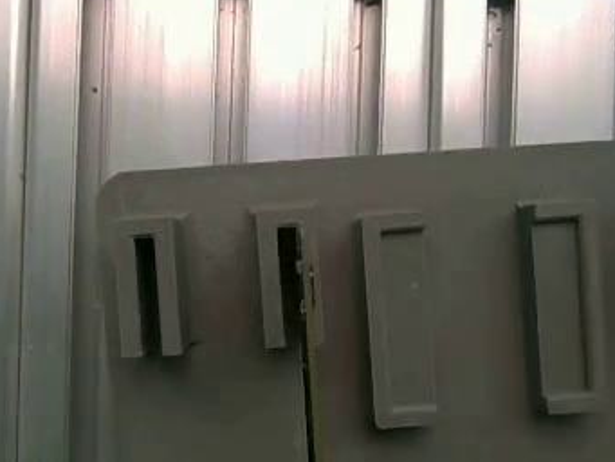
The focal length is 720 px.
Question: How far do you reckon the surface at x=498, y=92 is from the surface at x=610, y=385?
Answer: About 9.2 cm

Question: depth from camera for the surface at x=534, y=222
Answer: About 20.0 cm

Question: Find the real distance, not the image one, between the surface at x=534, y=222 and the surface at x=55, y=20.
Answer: About 14.9 cm

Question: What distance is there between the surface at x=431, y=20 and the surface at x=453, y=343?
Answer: About 9.5 cm

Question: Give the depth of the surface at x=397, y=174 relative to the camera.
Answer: About 20.6 cm

